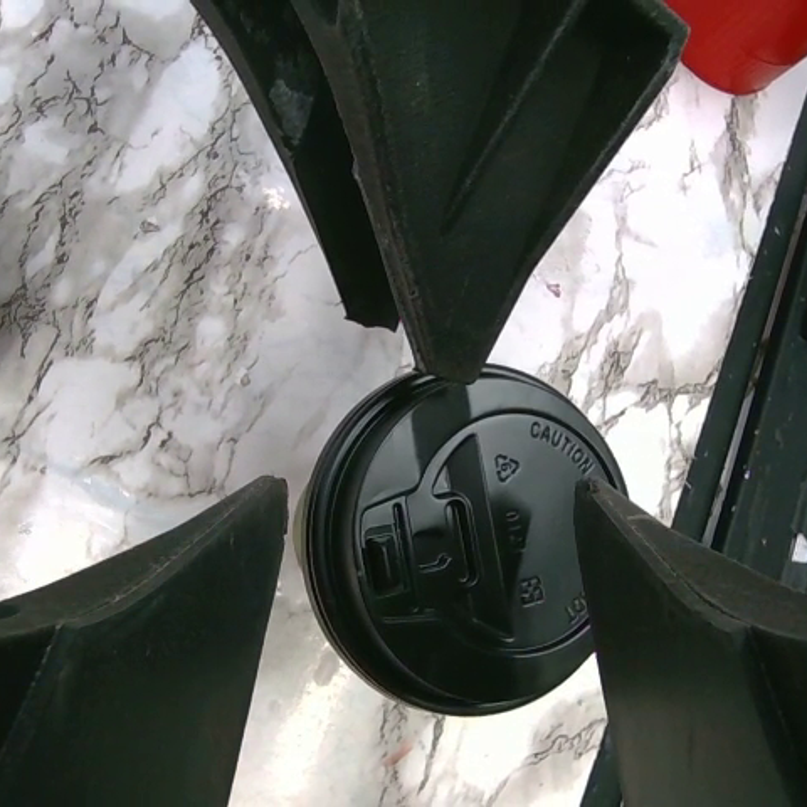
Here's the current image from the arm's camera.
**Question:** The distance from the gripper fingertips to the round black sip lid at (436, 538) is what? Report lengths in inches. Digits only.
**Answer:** 0.5

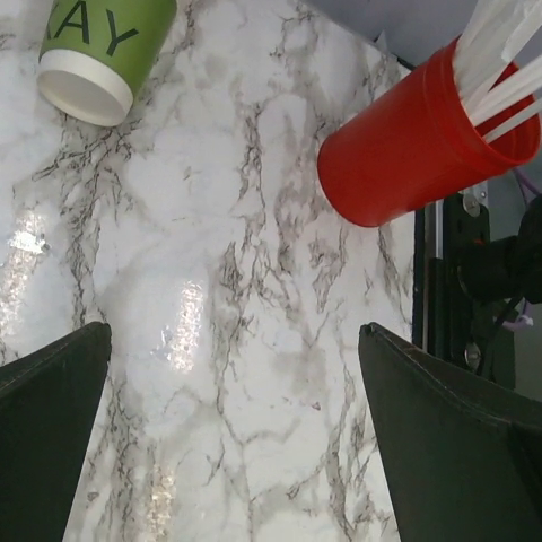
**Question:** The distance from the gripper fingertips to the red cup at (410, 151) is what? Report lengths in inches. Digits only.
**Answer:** 10.2

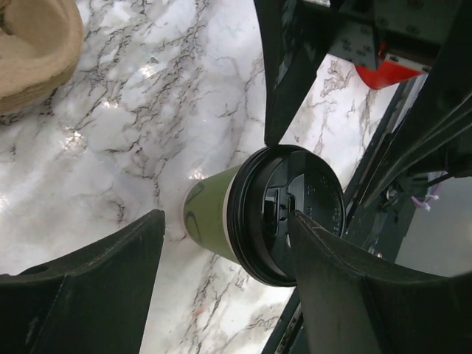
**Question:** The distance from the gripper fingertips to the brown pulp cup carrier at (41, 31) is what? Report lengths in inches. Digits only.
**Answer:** 6.1

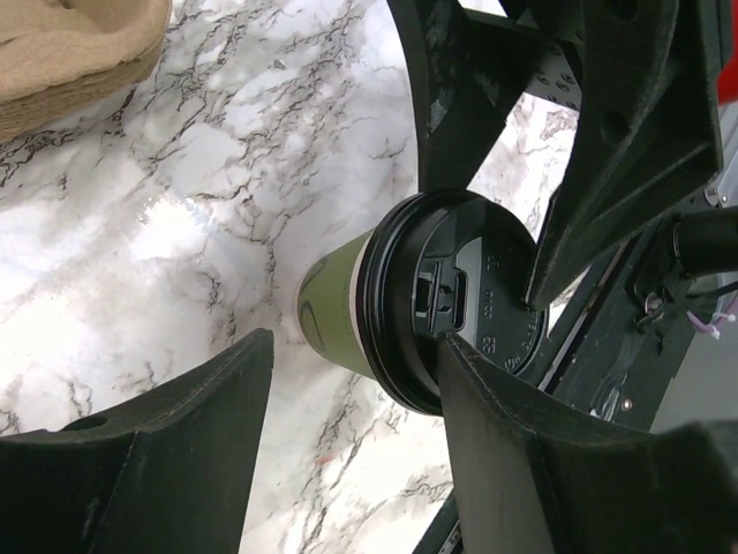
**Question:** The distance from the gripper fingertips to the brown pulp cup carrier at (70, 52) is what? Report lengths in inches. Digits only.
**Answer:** 5.4

